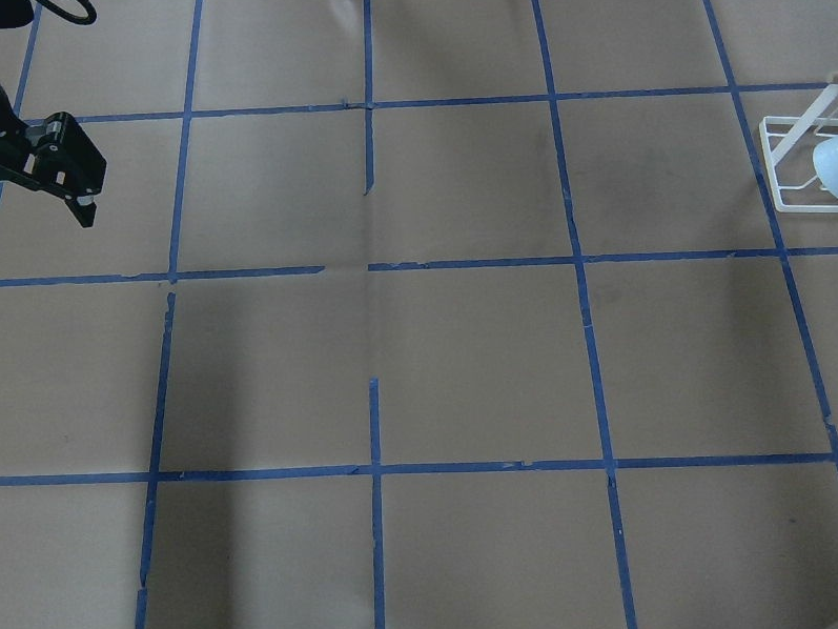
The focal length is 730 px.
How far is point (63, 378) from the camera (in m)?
0.85
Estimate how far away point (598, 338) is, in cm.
83.2
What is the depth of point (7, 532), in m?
0.78
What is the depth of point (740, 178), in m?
0.91
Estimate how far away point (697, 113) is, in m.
0.95
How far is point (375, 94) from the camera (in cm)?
98.7
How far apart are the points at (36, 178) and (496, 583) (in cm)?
56.5
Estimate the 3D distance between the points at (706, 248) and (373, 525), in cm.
50.3
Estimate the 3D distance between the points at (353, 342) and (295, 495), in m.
0.18
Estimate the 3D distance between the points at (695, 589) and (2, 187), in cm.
93.1
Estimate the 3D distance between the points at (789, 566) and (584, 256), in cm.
37.9
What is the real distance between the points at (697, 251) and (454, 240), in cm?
28.6
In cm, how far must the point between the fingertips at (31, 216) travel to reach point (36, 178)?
7.9
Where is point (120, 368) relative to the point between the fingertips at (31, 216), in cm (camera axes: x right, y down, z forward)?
-1.9, 15.3, 27.8
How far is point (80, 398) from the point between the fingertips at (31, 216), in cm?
32.6
